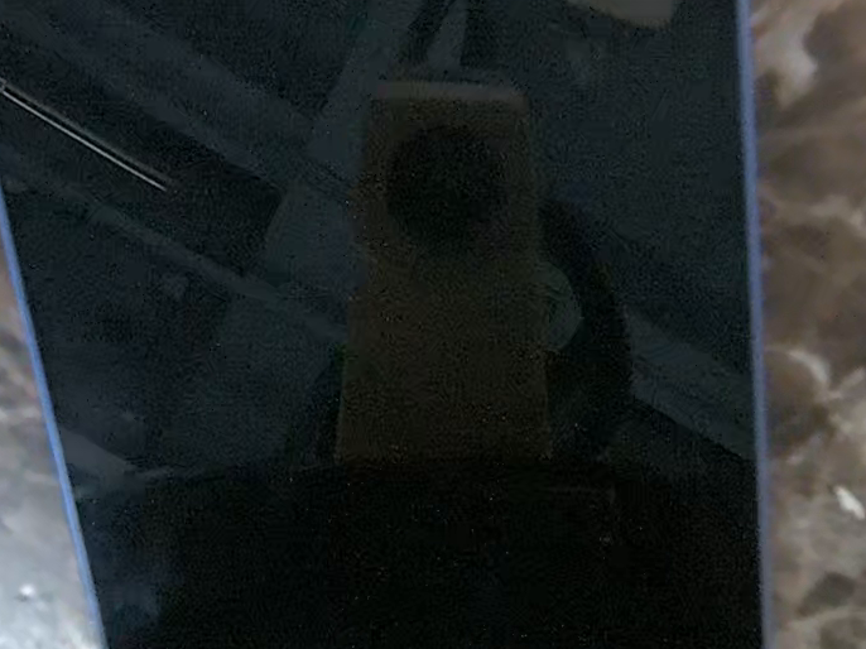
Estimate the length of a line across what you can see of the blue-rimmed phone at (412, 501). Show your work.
Actual span ≈ 7.7 cm
Opposite edges: (75, 522), (758, 481)
Span in the image = √((758 - 75)² + (522 - 481)²) = 684 px
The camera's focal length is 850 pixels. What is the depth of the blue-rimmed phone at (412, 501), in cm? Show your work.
Depth = focal length · actual span / span in the image = 850 · 7.7 / 684 = 9.6 cm
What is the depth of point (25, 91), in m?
0.086
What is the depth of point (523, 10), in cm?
8.4
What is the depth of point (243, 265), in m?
0.090
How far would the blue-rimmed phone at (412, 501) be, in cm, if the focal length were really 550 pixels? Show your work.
Depth = focal length · actual span / span in the image = 550 · 7.7 / 684 = 6.2 cm
